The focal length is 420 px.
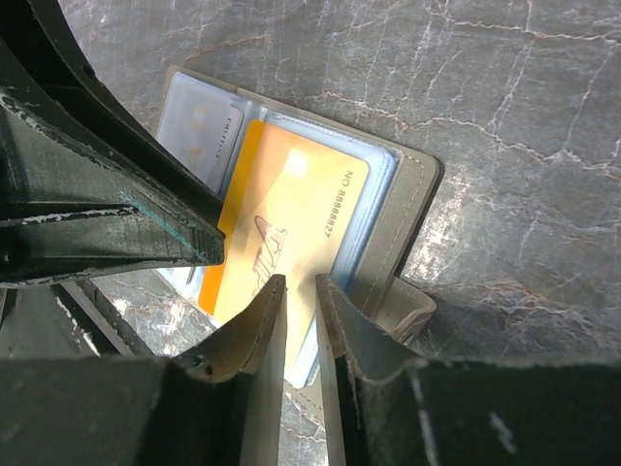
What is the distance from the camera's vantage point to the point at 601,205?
0.109 m

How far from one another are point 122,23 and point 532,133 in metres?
0.251

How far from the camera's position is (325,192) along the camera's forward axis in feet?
0.493

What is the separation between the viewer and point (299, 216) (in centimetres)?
15.7

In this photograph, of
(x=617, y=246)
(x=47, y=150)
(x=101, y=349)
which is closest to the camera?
(x=617, y=246)

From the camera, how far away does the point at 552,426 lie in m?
0.030

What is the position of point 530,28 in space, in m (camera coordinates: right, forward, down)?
(0.063, 0.120, -0.059)

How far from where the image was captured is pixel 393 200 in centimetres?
14.4

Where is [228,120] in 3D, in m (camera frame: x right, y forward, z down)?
(-0.036, 0.183, -0.049)

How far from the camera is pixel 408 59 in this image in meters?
0.143

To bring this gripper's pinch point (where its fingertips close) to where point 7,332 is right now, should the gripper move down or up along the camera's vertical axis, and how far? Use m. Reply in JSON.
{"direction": "down", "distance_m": 0.067}

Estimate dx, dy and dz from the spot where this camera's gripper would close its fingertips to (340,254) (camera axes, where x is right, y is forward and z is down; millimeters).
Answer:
(13, 0, -10)

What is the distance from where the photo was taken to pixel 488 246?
126mm

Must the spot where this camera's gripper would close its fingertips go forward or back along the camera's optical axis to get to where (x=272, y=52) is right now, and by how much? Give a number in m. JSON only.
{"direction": "forward", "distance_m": 0.032}

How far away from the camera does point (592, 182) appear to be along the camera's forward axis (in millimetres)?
110

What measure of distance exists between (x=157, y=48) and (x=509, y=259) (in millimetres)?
215

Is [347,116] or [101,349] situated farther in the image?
[101,349]

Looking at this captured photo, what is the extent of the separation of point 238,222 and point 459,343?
9.8 centimetres

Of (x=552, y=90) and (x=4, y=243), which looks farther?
(x=4, y=243)

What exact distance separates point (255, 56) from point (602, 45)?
0.429 feet

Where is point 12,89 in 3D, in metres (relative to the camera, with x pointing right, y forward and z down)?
(-0.085, 0.117, -0.041)

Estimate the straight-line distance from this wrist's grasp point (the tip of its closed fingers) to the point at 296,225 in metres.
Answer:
0.022

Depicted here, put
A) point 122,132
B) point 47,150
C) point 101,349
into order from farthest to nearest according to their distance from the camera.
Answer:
point 101,349 → point 122,132 → point 47,150

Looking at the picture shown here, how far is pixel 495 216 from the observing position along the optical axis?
0.409ft

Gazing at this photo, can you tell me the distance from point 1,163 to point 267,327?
4.28 inches

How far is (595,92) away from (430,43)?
5.2 centimetres
